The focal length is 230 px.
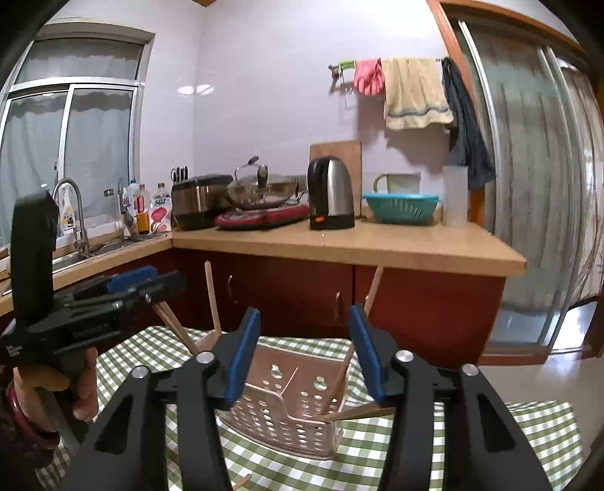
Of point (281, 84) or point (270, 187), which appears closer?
point (270, 187)

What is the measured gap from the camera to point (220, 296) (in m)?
0.775

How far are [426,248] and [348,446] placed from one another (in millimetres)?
413

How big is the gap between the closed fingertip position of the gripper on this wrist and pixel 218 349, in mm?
55

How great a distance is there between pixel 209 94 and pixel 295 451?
1844mm

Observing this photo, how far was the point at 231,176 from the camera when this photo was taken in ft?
3.453

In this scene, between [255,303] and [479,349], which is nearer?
[479,349]

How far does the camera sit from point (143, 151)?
109.1cm

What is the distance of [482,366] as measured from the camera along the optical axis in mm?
948

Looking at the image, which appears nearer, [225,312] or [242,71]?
[225,312]

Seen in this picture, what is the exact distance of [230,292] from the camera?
2.427 ft

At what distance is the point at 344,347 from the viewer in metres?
0.478

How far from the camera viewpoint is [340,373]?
0.213 metres

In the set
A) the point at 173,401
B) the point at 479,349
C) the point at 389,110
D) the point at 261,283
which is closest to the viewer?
the point at 173,401

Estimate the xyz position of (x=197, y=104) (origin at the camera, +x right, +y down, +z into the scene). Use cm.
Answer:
(-78.6, -110.8, 131.8)

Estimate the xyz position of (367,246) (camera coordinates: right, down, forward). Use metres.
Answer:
(0.141, -0.017, 0.498)

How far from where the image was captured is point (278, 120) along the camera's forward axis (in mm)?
1088

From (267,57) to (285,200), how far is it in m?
0.972

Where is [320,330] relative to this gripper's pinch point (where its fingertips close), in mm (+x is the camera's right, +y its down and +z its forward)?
(46, 174, 488)

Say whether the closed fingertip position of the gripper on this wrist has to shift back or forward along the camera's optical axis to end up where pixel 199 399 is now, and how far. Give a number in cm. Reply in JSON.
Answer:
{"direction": "back", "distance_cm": 7.2}

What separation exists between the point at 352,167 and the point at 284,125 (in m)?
0.452

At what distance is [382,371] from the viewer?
0.247 ft

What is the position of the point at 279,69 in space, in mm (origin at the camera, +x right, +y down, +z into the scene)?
(-134, -1038, 990)

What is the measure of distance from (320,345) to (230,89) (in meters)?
1.525

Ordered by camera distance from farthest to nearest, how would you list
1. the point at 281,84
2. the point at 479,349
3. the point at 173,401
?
the point at 281,84 > the point at 479,349 > the point at 173,401

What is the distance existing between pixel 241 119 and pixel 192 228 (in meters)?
0.749

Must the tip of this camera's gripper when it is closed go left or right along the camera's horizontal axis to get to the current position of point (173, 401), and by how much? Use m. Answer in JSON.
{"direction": "left", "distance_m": 0.049}
